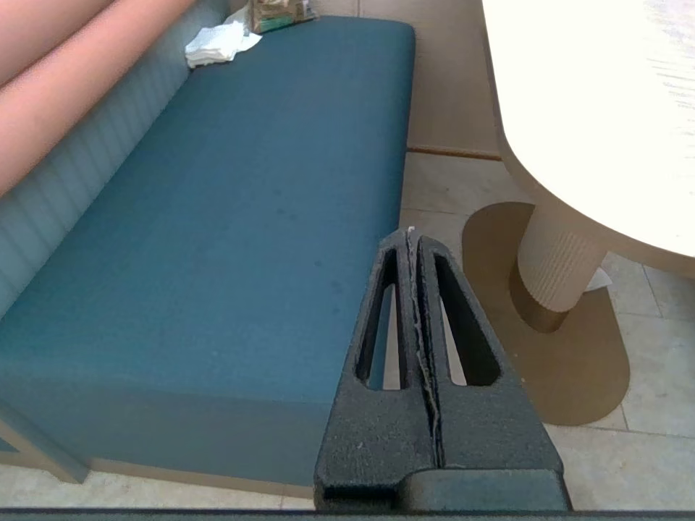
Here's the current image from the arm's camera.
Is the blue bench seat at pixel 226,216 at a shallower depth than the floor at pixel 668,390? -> Yes.
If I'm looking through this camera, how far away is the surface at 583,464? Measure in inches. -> 41.5 in.
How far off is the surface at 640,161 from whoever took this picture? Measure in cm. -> 40.9 cm.
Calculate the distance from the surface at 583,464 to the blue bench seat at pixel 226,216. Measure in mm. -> 949 mm.
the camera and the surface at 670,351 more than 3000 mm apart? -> No.
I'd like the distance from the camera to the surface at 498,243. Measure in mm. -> 1491 mm.
